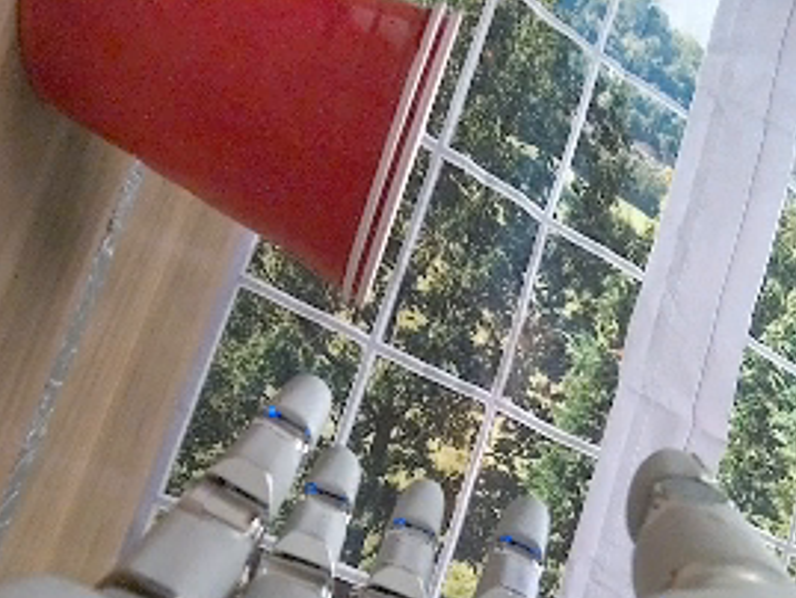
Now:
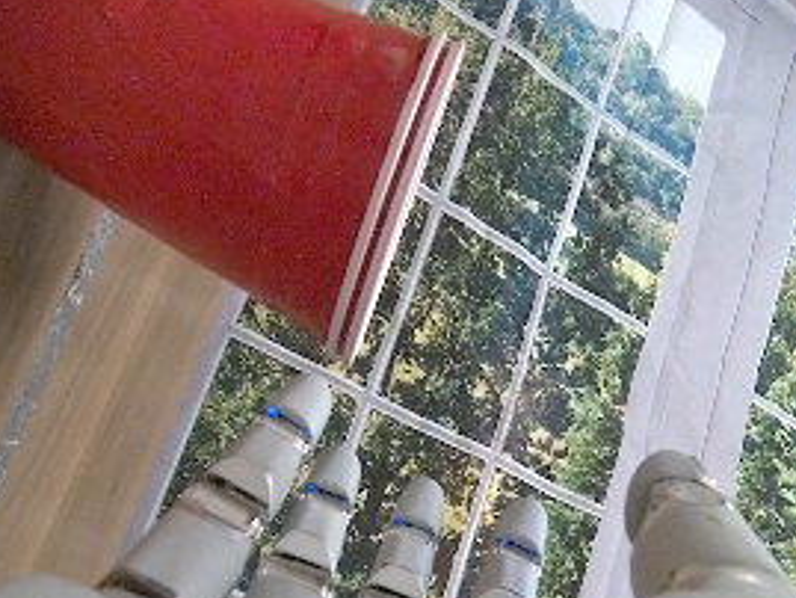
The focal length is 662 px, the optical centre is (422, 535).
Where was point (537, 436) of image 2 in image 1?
[536, 380]
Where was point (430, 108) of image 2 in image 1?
[431, 78]
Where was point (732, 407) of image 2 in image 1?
[726, 350]
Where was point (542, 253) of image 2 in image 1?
[542, 199]
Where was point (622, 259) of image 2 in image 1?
[620, 203]
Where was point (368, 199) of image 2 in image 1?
[374, 170]
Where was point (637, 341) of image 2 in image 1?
[634, 286]
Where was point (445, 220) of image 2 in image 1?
[446, 167]
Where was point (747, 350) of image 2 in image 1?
[741, 294]
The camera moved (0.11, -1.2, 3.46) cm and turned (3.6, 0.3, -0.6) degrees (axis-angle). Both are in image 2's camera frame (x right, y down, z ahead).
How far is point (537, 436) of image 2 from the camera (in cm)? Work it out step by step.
Match in image 1: (536, 380)
Lens distortion: small, but non-square pixels can throw off triangulation
Depth by eye ≈ 66.1 cm
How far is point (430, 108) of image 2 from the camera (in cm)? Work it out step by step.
Match in image 1: (431, 78)
Lens distortion: small, but non-square pixels can throw off triangulation
Depth by eye ≈ 18.1 cm
